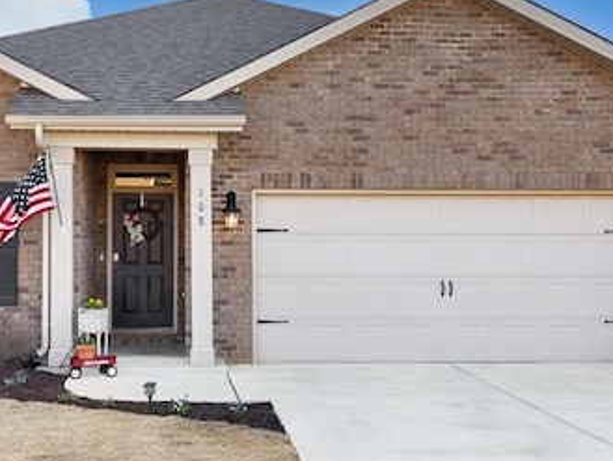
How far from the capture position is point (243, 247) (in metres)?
9.41

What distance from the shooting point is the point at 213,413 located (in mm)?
7002

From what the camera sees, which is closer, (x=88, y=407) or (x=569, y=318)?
(x=88, y=407)

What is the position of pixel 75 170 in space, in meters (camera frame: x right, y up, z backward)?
(-2.98, 0.77, -9.22)

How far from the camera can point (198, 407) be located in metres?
7.18

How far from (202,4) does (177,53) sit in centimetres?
334

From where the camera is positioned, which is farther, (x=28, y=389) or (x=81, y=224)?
(x=81, y=224)

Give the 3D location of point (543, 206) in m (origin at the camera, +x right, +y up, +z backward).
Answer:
(3.07, 0.33, -10.23)

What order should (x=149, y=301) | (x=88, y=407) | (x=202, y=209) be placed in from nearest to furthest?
(x=88, y=407)
(x=202, y=209)
(x=149, y=301)

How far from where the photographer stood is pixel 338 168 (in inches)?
377

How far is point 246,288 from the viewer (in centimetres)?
945

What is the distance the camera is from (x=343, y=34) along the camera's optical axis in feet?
31.3

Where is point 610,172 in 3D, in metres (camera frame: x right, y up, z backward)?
(3.89, 0.77, -10.20)

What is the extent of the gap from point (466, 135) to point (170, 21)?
237 inches

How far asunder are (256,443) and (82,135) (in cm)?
472

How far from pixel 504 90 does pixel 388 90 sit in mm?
1519

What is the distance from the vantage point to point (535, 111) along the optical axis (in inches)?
395

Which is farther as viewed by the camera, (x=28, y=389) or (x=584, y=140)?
(x=584, y=140)

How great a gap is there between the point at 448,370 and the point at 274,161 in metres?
3.39

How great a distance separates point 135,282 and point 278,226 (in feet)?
10.1

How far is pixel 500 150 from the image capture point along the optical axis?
9961mm

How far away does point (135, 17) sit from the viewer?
1325 cm

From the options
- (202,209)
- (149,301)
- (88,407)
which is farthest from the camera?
(149,301)
